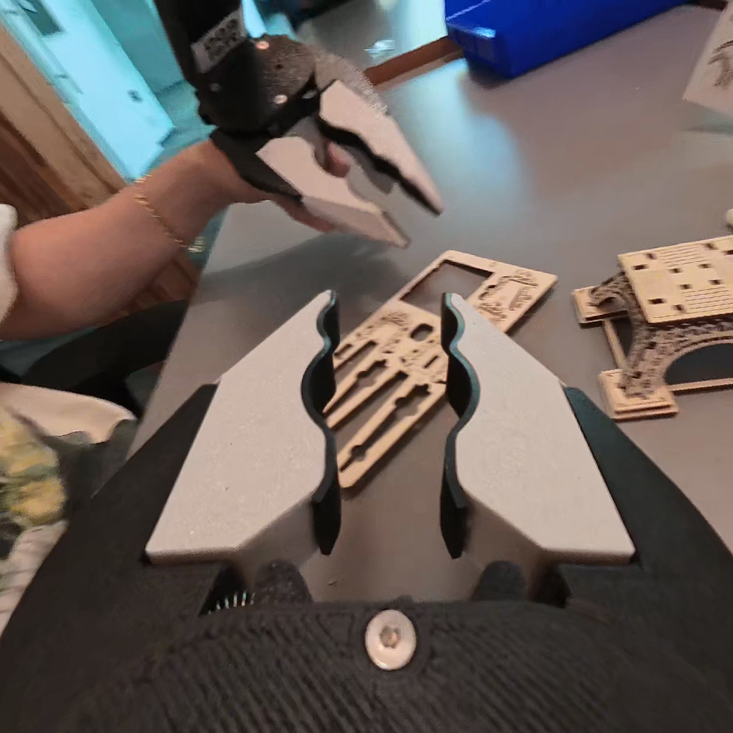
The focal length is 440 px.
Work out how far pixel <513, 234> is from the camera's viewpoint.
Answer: ~29.5 centimeters
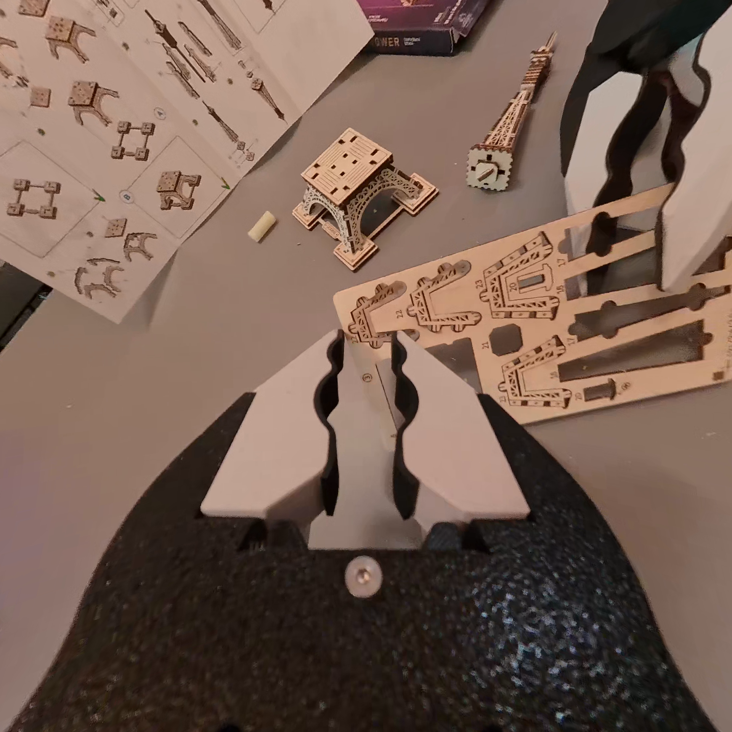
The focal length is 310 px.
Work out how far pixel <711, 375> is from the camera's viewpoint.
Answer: ~14.0 centimeters
